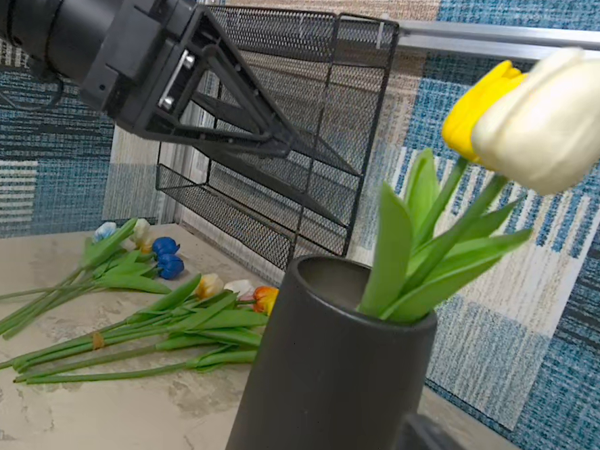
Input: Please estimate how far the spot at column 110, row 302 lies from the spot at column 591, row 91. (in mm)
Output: It's about 533 millimeters.
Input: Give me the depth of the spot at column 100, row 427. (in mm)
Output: It's roughly 380 millimeters from the lens.
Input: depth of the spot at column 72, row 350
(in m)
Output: I'd estimate 0.443 meters.
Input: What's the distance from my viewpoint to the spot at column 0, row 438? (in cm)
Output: The depth is 33.1 centimeters.
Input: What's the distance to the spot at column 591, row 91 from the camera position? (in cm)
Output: Estimated at 17.0 centimeters.
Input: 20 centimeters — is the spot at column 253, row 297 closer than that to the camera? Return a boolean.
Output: False
